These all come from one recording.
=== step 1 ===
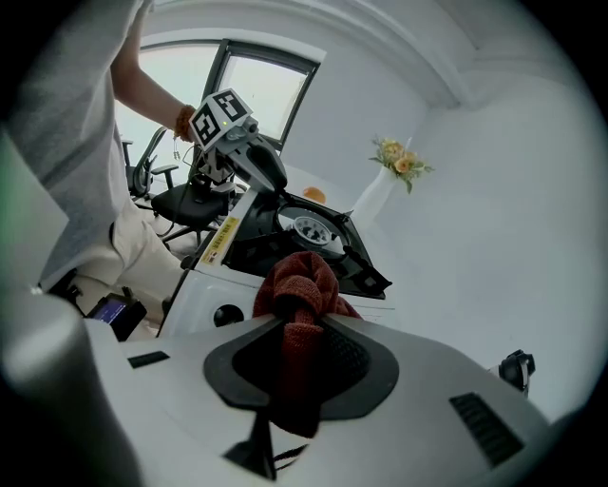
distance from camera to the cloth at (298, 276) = 11.0 centimetres
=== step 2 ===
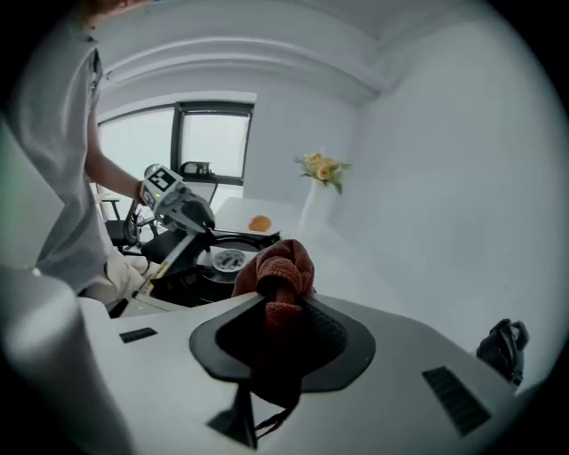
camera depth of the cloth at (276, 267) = 10.1 centimetres
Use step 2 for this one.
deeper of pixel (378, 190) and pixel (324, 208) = pixel (378, 190)
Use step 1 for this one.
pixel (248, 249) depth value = 15.4 centimetres
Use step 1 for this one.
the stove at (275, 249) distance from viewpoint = 17.1 centimetres
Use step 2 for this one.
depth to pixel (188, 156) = 132.0 centimetres
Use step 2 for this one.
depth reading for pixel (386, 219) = 79.1 centimetres
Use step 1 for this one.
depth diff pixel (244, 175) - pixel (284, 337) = 14.6 centimetres
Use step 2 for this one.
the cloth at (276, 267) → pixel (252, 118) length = 139.3 centimetres
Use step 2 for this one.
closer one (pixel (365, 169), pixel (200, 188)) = pixel (365, 169)
